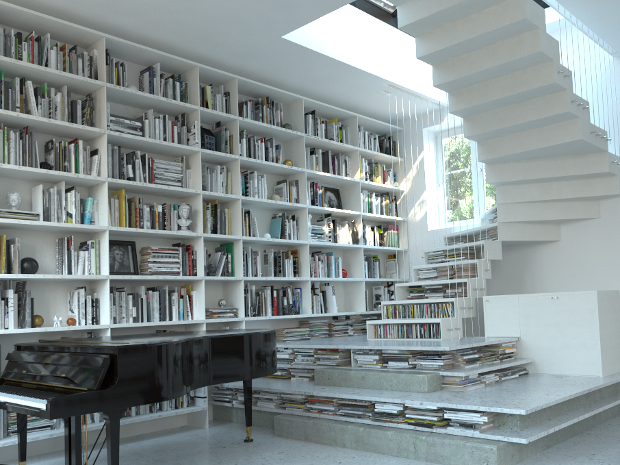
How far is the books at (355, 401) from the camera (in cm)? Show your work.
Edges: (337, 401), (372, 402)
Physical size ≈ 25.2 cm
Apparent size = √((372 - 337)² + (402 - 401)²) = 35 px
Focal length ≈ 610 px
Depth = focal length · physical size / apparent size = 610 · 25.2 / 35 = 439.2 cm
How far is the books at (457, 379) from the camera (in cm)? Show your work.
Edges: (442, 379), (477, 378)
Physical size ≈ 25.1 cm
Apparent size = √((477 - 442)² + (379 - 378)²) = 35 px
Depth = focal length · physical size / apparent size = 610 · 25.1 / 35 = 437.5 cm
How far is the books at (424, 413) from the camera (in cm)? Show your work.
Edges: (404, 412), (443, 414)
Physical size ≈ 25.5 cm
Apparent size = √((443 - 404)² + (414 - 412)²) = 39 px
Depth = focal length · physical size / apparent size = 610 · 25.5 / 39 = 398.8 cm
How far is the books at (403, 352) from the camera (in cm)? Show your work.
Edges: (382, 352), (420, 352)
Physical size ≈ 29.5 cm
Apparent size = 420 - 382 = 38 px
Depth = focal length · physical size / apparent size = 610 · 29.5 / 38 = 473.6 cm
